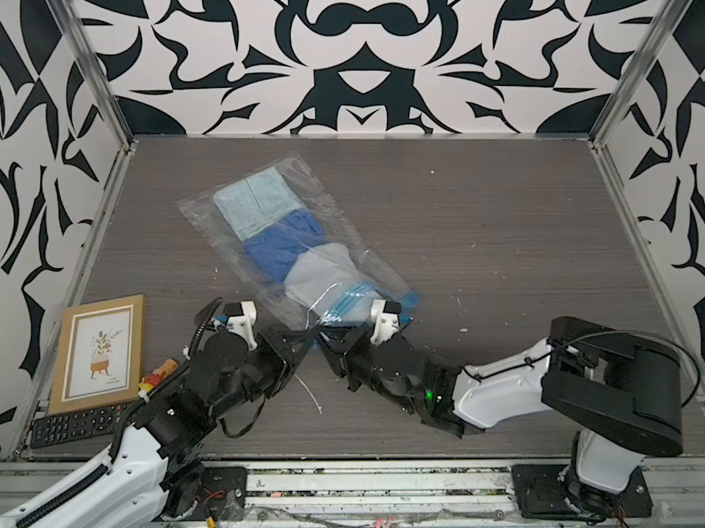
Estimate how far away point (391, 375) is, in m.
0.638
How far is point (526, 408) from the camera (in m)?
0.546
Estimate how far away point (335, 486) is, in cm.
77.0
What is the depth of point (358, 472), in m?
0.786
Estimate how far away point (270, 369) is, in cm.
71.5
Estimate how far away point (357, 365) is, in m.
0.737
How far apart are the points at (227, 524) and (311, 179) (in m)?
0.656
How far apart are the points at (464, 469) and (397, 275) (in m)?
0.337
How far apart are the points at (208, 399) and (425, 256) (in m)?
0.540
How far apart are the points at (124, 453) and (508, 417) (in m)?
0.448
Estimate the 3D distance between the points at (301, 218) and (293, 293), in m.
0.163
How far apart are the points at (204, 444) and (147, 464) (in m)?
0.072
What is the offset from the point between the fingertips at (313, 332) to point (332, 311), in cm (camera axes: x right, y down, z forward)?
3.1, -3.3, 0.8
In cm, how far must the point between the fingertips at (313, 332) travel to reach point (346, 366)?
10.5
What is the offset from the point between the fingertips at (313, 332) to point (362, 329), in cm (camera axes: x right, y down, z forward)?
7.7, -2.6, -7.3
